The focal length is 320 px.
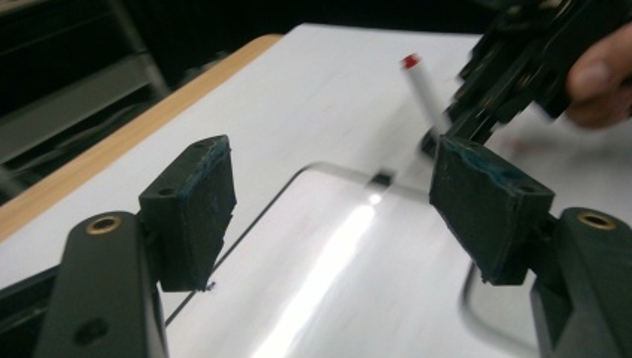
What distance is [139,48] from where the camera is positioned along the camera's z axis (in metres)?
1.609

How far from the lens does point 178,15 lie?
165.3cm

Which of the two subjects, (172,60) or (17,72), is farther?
(172,60)

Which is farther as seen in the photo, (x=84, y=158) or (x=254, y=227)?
(x=84, y=158)

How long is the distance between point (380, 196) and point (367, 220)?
2.6cm

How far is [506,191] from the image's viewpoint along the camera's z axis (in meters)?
0.076

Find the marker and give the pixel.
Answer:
(424, 85)

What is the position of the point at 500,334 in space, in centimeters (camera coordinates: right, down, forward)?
(10.0, 8.5, 17.5)

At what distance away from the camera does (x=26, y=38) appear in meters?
1.243

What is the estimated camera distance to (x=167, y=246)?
0.075 metres

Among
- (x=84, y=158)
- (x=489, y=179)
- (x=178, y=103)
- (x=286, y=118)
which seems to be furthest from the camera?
(x=178, y=103)

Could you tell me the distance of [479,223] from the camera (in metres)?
0.087

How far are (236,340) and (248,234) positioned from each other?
0.080m

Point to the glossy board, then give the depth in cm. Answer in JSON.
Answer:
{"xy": [321, 261], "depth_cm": 22.5}

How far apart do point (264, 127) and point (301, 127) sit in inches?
1.73

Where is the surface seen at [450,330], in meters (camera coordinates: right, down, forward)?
(0.075, 0.085, 0.180)

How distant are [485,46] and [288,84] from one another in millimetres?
249

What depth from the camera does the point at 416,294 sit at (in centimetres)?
19.8

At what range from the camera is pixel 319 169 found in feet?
0.964
